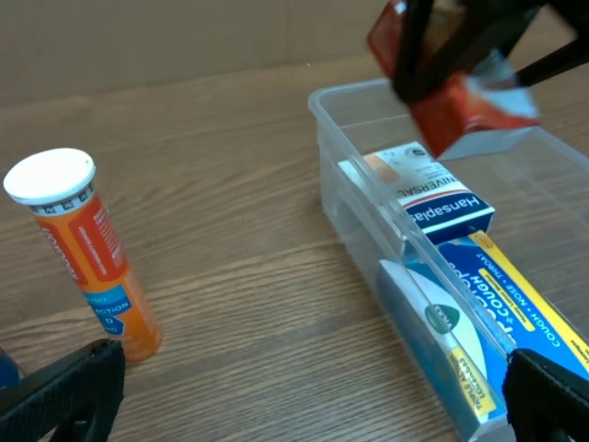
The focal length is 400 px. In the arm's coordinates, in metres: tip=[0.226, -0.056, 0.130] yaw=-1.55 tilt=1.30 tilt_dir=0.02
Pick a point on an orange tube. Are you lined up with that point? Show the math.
Orange tube: pixel (85, 251)
Spot straight below the gripper: below the image
Error right in the image ~ -0.102 m
Error up in the image ~ 0.077 m
Image right, in the arm's axes = (cos(yaw), sin(yaw)) = (cos(-1.55), sin(-1.55)) = (0.021, -1.000)
Image up, in the arm's axes = (-sin(yaw), cos(yaw)) = (1.000, 0.021)
Move = error right * image right + error up * image up = -0.102 * (0.021, -1.000) + 0.077 * (1.000, 0.021) = (0.075, 0.104) m
Goal = tip + move = (0.226, -0.056) + (0.075, 0.104) = (0.301, 0.048) m
Length of the move = sqrt(0.075**2 + 0.104**2) = 0.128 m
Lined up (within 0.02 m)? 0.128 >= 0.02, so no
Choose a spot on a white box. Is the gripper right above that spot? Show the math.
White box: pixel (425, 194)
Spot straight below the gripper: below the image
Error right in the image ~ 0.084 m
Error up in the image ~ 0.184 m
Image right, in the arm's axes = (cos(yaw), sin(yaw)) = (cos(-1.55), sin(-1.55)) = (0.021, -1.000)
Image up, in the arm's axes = (-sin(yaw), cos(yaw)) = (1.000, 0.021)
Move = error right * image right + error up * image up = 0.084 * (0.021, -1.000) + 0.184 * (1.000, 0.021) = (0.186, -0.080) m
Goal = tip + move = (0.226, -0.056) + (0.186, -0.080) = (0.412, -0.136) m
Length of the move = sqrt(0.186**2 + (-0.080)**2) = 0.202 m
Lined up (within 0.02 m)? 0.202 >= 0.02, so no
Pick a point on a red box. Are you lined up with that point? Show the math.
Red box: pixel (452, 109)
Spot straight below the gripper: below the image
Error right in the image ~ 0.066 m
Error up in the image ~ 0.125 m
Image right, in the arm's axes = (cos(yaw), sin(yaw)) = (cos(-1.55), sin(-1.55)) = (0.021, -1.000)
Image up, in the arm's axes = (-sin(yaw), cos(yaw)) = (1.000, 0.021)
Move = error right * image right + error up * image up = 0.066 * (0.021, -1.000) + 0.125 * (1.000, 0.021) = (0.126, -0.063) m
Goal = tip + move = (0.226, -0.056) + (0.126, -0.063) = (0.352, -0.119) m
Length of the move = sqrt(0.126**2 + (-0.063)**2) = 0.141 m
Lined up (within 0.02 m)? 0.141 >= 0.02, so no
